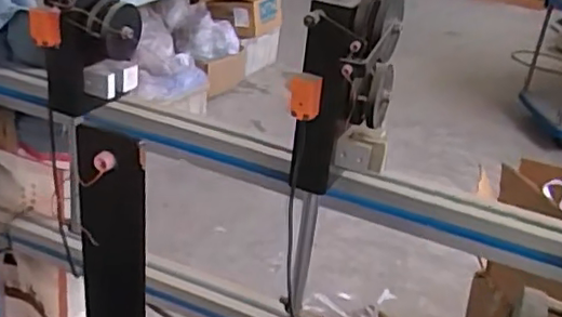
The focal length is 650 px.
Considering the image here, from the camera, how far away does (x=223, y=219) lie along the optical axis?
235.0cm

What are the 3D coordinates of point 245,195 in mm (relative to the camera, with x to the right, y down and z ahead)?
(-126, 133, 2365)

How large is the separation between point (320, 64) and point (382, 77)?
0.059m

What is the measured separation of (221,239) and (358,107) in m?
1.793

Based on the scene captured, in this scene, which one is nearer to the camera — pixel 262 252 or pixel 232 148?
pixel 232 148

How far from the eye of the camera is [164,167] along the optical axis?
8.315ft

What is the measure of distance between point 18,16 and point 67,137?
0.576 feet

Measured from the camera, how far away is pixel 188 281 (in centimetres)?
77.7

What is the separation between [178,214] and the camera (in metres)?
2.369

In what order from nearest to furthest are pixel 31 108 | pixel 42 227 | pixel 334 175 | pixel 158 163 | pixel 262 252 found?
pixel 334 175, pixel 31 108, pixel 42 227, pixel 262 252, pixel 158 163

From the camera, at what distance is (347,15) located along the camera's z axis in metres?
0.521

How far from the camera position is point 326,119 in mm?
574

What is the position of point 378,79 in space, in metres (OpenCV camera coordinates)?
(0.084, -0.068, 0.557)

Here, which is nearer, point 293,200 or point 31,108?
point 293,200

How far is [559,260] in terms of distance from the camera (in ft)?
1.841

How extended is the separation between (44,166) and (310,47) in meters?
0.491

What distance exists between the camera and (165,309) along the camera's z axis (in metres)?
0.792

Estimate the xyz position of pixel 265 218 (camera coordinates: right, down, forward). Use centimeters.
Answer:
(-5.5, 20.9, 230.4)

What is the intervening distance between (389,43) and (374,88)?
0.149 feet

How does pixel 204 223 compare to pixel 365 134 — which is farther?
pixel 204 223

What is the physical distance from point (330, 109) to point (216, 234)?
1.788 meters

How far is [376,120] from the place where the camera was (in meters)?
0.576

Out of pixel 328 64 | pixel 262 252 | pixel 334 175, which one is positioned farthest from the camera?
pixel 262 252
